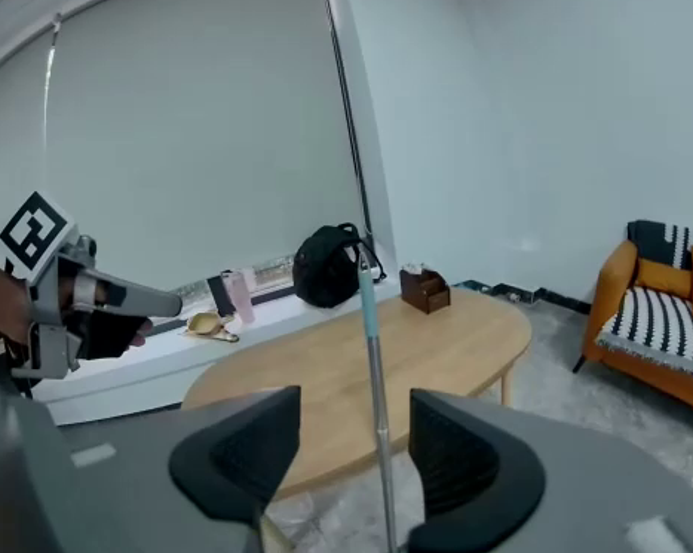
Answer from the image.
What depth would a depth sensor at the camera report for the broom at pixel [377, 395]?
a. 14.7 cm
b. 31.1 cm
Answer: b
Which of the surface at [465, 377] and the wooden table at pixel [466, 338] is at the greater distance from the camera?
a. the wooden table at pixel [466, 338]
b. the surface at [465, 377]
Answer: a
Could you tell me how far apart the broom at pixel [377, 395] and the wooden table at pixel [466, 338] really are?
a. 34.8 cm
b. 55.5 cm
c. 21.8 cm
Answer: a
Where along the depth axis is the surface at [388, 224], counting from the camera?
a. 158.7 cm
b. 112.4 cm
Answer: b
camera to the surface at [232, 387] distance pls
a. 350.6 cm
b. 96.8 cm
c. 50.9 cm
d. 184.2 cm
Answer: c
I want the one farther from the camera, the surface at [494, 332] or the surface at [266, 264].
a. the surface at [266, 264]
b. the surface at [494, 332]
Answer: a
